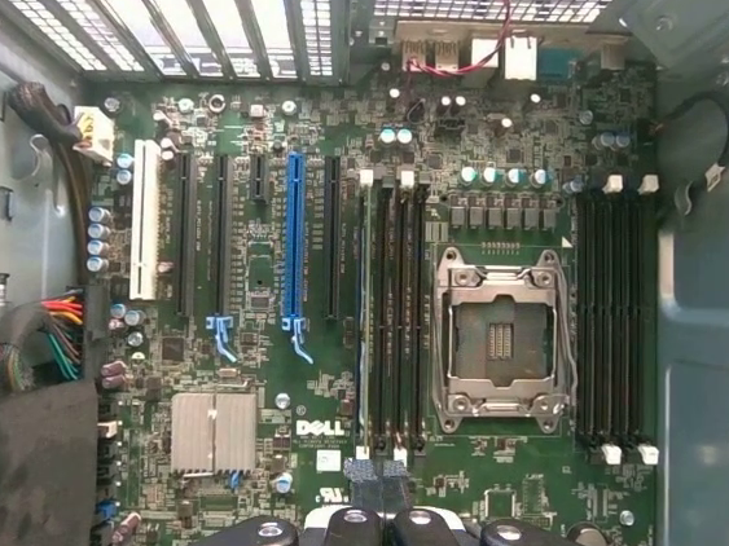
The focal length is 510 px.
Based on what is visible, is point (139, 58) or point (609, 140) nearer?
point (139, 58)

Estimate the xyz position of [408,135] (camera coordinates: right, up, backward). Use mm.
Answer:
(25, 78, -290)

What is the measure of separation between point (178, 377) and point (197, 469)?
5.2 cm

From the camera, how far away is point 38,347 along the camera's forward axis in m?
0.239

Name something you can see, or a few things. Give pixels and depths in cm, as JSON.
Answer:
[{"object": "processor socket", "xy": [501, 346], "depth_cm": 29.1}, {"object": "motherboard", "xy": [260, 488], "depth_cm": 28.1}]

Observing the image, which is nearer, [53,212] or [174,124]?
[53,212]

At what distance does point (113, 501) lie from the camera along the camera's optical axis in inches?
10.83

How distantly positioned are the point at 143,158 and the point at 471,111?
0.188 metres

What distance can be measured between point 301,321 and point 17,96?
0.558 feet

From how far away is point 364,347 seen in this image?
285 millimetres

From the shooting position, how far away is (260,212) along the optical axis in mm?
291

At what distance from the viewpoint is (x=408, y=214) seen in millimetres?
292

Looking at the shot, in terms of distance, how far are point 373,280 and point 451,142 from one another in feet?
0.302

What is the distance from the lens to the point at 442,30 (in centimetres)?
27.2

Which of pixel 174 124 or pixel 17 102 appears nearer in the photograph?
pixel 17 102

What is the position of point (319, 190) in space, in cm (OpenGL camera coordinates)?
(-2.6, 4.7, -29.4)

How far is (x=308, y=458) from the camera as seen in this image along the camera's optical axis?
0.932ft

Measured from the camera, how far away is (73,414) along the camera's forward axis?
0.233 metres
